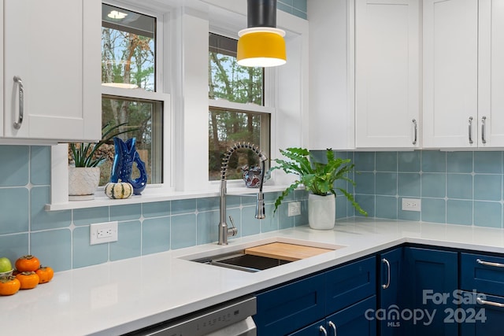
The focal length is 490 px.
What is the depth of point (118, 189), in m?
2.15
